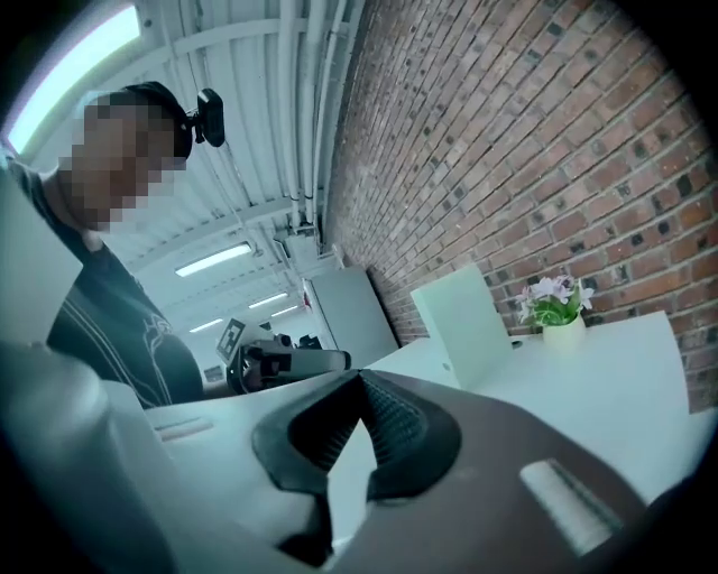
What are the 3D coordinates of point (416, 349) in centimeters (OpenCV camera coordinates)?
(34.6, 38.3, 94.5)

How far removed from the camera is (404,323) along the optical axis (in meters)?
1.34

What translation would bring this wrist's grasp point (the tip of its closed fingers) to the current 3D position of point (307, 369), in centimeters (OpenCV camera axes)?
(-4.5, 3.3, 5.2)

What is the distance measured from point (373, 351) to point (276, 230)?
8.229 feet

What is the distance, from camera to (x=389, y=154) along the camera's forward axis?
796 mm

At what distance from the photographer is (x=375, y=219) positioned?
1.20m

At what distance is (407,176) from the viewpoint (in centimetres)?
75.7

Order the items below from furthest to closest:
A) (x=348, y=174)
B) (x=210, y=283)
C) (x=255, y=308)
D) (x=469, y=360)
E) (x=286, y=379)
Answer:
(x=255, y=308) → (x=210, y=283) → (x=348, y=174) → (x=469, y=360) → (x=286, y=379)

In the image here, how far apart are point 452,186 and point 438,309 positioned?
1.668 ft

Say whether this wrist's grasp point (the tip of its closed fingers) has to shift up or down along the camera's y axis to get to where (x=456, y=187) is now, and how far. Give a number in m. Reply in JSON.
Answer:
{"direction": "up", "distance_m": 0.436}

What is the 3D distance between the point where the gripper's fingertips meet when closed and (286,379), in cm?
10.2

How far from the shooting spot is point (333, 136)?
4.137ft

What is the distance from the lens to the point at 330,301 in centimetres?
138.4

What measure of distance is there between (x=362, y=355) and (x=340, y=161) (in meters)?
1.71

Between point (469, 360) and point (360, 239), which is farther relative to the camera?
point (360, 239)

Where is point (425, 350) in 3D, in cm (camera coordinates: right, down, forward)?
(36.6, 35.7, 85.6)

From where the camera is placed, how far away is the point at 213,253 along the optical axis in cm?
186.2

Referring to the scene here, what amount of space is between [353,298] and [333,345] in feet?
1.40

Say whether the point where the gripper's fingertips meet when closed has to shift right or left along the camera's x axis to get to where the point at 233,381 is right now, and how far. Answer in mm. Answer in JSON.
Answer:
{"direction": "left", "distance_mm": 144}

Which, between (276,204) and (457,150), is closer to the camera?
(457,150)

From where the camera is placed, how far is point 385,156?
0.83 metres

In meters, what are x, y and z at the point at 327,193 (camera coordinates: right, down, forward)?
(-0.400, -1.158, 1.969)

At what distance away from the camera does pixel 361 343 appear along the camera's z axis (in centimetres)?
133.5

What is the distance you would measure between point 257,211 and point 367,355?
219.7cm

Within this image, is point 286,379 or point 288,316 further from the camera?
point 288,316

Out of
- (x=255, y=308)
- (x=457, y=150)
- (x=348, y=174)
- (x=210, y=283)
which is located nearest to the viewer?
(x=457, y=150)

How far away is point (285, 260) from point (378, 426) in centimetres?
349.6
